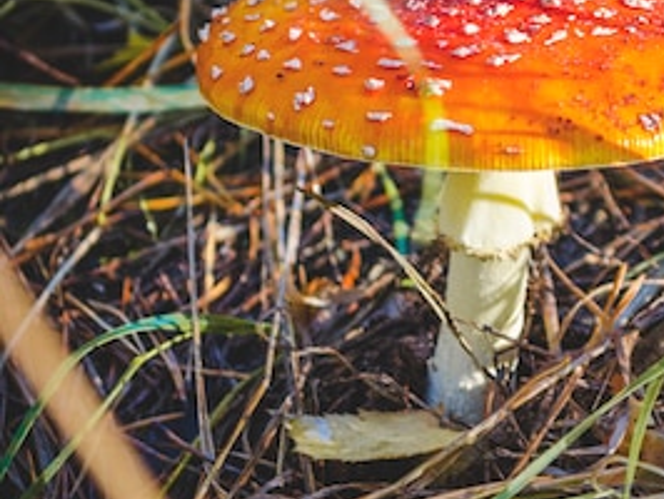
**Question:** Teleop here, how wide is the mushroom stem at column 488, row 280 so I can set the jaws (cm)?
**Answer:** 1.8 cm

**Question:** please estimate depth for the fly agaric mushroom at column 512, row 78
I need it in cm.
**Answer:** 27.5 cm

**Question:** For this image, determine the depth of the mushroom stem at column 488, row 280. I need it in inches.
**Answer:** 13.5 in

